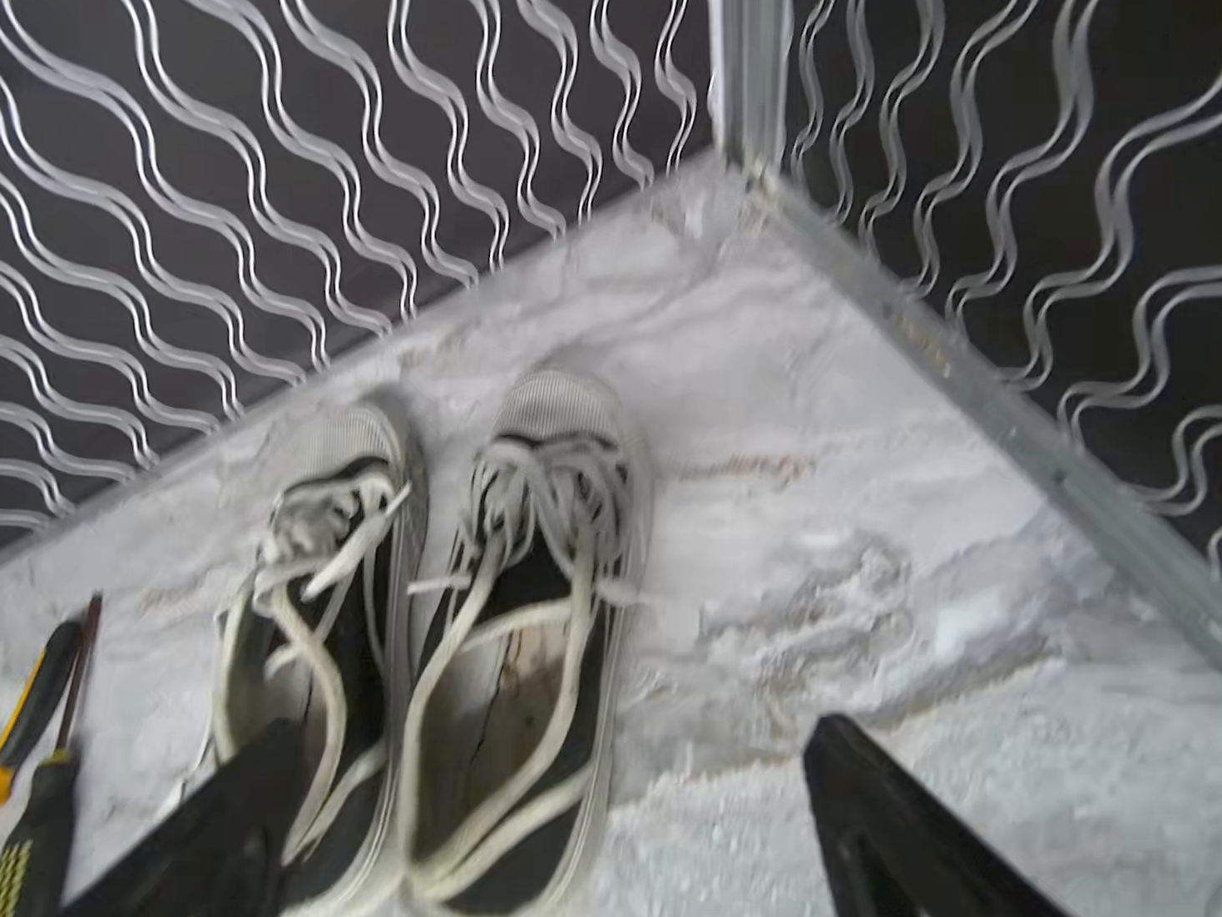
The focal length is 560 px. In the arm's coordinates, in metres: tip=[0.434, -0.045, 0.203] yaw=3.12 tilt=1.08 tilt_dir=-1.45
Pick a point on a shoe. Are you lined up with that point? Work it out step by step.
Shoe: at (512, 701)
Going straight down, the gripper lands at: (672, 810)
Gap right in the image ≈ -0.068 m
Gap up in the image ≈ 0.039 m
Image right, in the arm's axes = (cos(yaw), sin(yaw)) = (cos(3.12), sin(3.12)) = (-1.000, 0.022)
Image up, in the arm's axes = (-sin(yaw), cos(yaw)) = (-0.022, -1.000)
Move = gap right × image right + gap up × image up = -0.068 × (-1.000, 0.022) + 0.039 × (-0.022, -1.000) = (0.067, -0.040) m
New position = tip + move = (0.434, -0.045) + (0.067, -0.040) = (0.501, -0.085) m
Length of the move = √(0.067² + (-0.040)²) = 0.078 m
Lined up (within 0.02 m)? 0.078 ≥ 0.02, so no
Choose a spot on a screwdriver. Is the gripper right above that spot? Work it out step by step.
Screwdriver: at (29, 874)
Going straight down, the gripper lands at: (672, 810)
Gap right in the image ≈ -0.332 m
Gap up in the image ≈ -0.027 m
Image right, in the arm's axes = (cos(yaw), sin(yaw)) = (cos(3.12), sin(3.12)) = (-1.000, 0.022)
Image up, in the arm's axes = (-sin(yaw), cos(yaw)) = (-0.022, -1.000)
Move = gap right × image right + gap up × image up = -0.332 × (-1.000, 0.022) + (-0.027) × (-0.022, -1.000) = (0.333, 0.020) m
New position = tip + move = (0.434, -0.045) + (0.333, 0.020) = (0.767, -0.025) m
Length of the move = √(0.333² + 0.020²) = 0.334 m
Lined up (within 0.02 m)? 0.334 ≥ 0.02, so no
